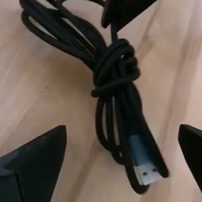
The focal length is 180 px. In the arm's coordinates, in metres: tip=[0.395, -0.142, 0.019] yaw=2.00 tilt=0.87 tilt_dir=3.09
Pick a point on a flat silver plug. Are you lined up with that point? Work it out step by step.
Flat silver plug: at (144, 171)
Going straight down, the gripper lands at: (120, 134)
Gap right in the picture ~ 0.016 m
Gap up in the picture ~ -0.022 m
Picture right, in the arm's axes = (cos(yaw), sin(yaw)) = (cos(2.00), sin(2.00)) = (-0.416, 0.909)
Picture up, in the arm's axes = (-sin(yaw), cos(yaw)) = (-0.909, -0.416)
Move = gap right * picture right + gap up * picture up = 0.016 * (-0.416, 0.909) + (-0.022) * (-0.909, -0.416) = (0.013, 0.024) m
Target = tip + move = (0.395, -0.142) + (0.013, 0.024) = (0.408, -0.118) m
Length of the move = sqrt(0.013**2 + 0.024**2) = 0.027 m
Lined up (within 0.02 m)? 0.027 >= 0.02, so no
